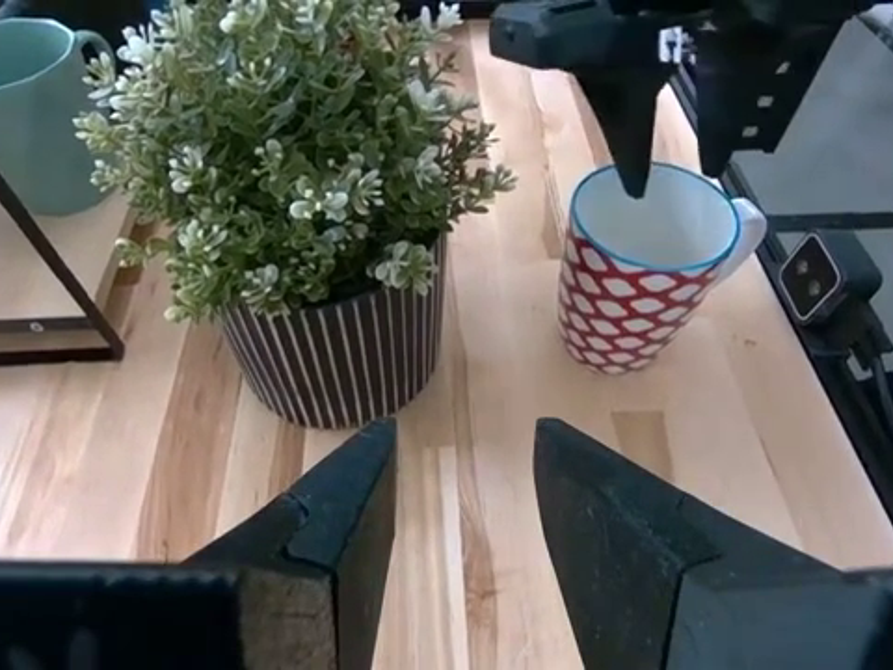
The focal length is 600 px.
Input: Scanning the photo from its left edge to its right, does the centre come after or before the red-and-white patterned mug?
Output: Before
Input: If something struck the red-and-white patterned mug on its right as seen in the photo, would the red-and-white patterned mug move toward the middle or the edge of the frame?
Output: The middle
